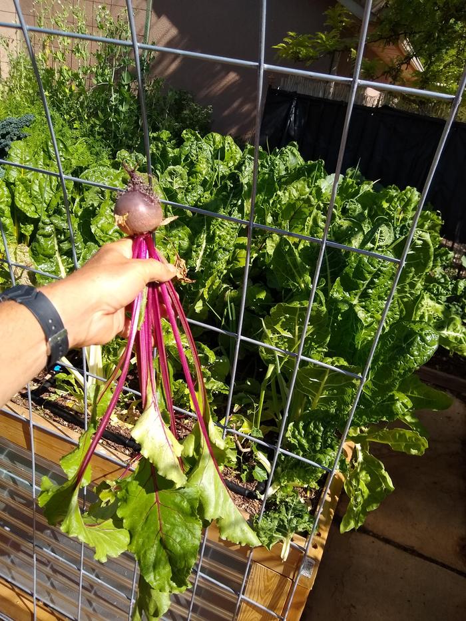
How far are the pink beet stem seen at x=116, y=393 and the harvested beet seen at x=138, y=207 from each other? 21.0 cm.
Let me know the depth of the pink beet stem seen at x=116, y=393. 71.7 cm.
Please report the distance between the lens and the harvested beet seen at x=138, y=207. 67.8 cm.
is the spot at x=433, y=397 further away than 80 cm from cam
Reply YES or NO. YES.
